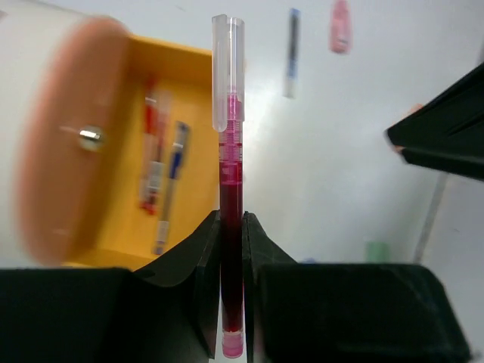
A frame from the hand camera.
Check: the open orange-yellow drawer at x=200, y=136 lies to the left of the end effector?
Yes.
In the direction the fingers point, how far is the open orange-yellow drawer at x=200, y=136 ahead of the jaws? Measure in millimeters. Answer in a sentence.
The approach depth from the fingertips to the open orange-yellow drawer at x=200, y=136 is about 177 mm.
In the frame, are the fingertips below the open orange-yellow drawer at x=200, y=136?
Yes.
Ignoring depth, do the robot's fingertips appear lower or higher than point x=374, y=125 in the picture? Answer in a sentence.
The robot's fingertips are lower in the picture.
